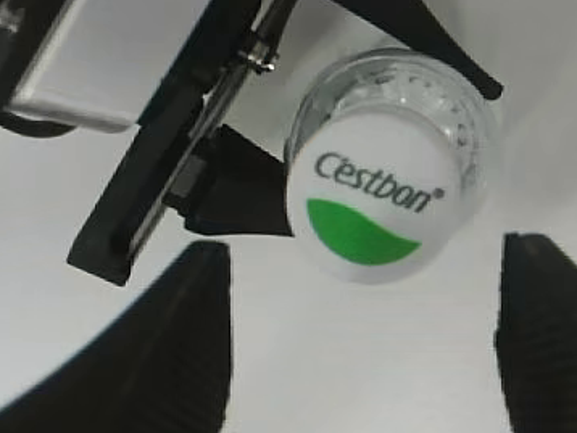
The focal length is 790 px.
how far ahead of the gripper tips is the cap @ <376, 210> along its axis 1.4 centimetres
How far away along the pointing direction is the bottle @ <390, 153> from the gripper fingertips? 1.7 centimetres
